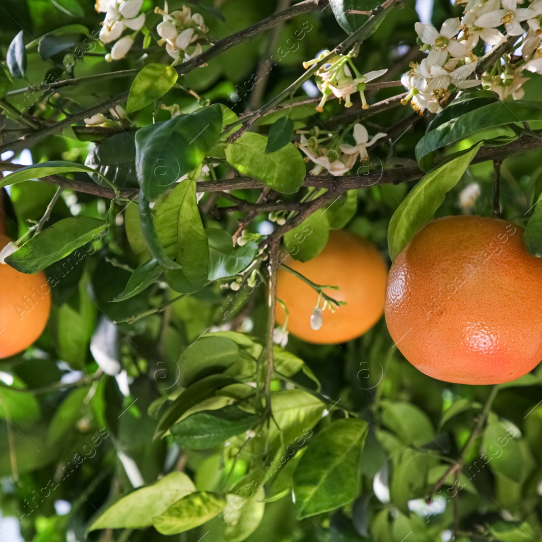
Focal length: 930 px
Input: If I'm looking through this camera, how far away is the small green leaf @ (426,200)? No need to be exact. Use a full sentence.
Output: The scene depth at the small green leaf @ (426,200) is 613 mm.
Input: camera distance: the white blossom cluster @ (336,150) less than the green leaf @ (483,123)?
Output: no
Input: i need the depth for the ripe orange-red grapefruit @ (473,302)
No need to be exact. Use a full sentence.
Output: Relative to the camera, the ripe orange-red grapefruit @ (473,302) sits at a depth of 611 mm.
Input: Compute the depth of the white flower @ (442,40) in camera coordinates. No need to be exact. Use a full sentence.
Output: Along the camera's viewing axis, the white flower @ (442,40) is 569 mm out.
